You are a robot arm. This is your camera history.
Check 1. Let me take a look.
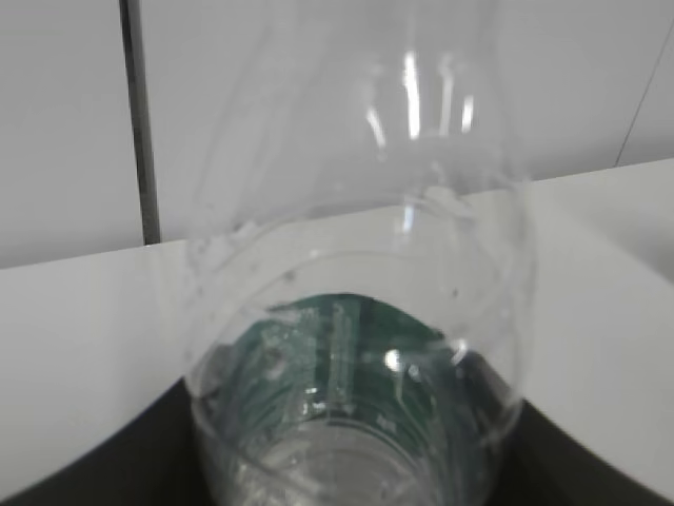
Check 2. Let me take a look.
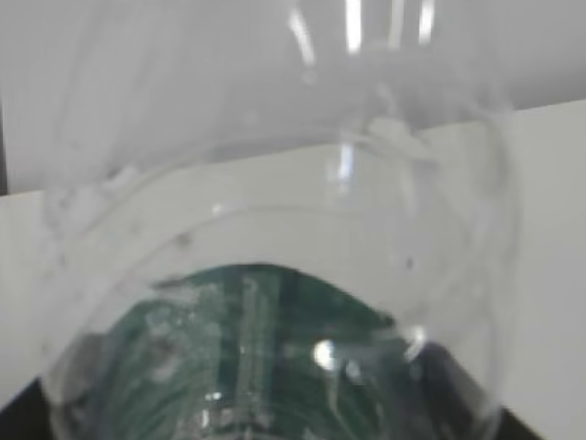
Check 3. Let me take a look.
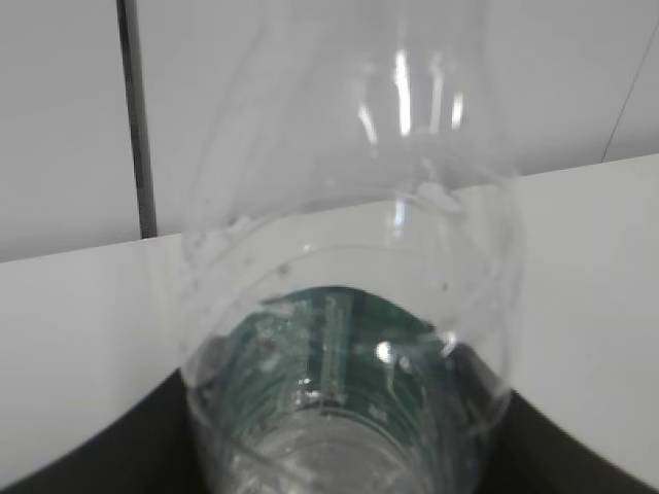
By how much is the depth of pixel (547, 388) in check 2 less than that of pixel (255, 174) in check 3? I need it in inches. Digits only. 2.7
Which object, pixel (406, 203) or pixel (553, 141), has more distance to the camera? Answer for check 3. pixel (553, 141)
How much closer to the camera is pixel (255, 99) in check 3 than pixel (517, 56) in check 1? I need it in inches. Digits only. 2.9
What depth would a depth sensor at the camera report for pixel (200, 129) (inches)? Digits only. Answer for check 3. 10.7
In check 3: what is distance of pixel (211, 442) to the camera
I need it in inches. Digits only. 4.0
